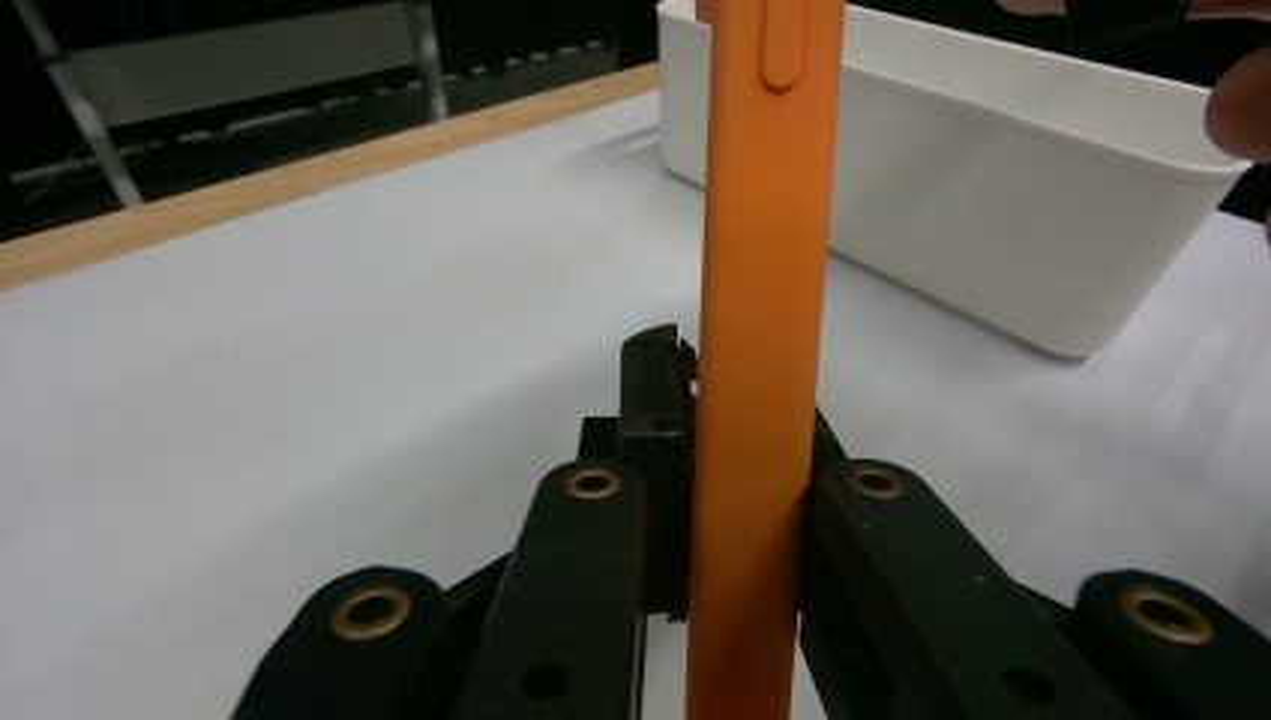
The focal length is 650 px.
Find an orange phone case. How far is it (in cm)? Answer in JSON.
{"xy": [777, 37], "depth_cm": 6.6}
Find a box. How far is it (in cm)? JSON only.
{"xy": [1035, 175], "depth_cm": 25.4}
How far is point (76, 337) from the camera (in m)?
0.28
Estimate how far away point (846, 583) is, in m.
0.07
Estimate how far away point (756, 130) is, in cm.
6.9
